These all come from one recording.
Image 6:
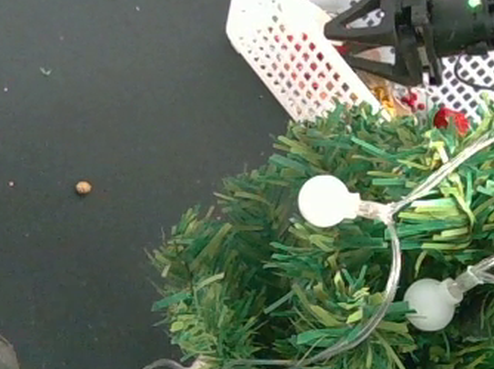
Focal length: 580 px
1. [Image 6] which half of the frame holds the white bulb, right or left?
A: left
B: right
B
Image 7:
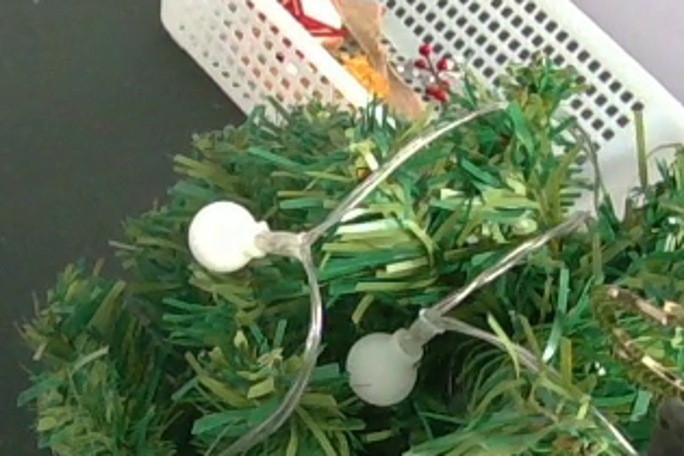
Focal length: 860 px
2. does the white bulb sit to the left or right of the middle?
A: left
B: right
A
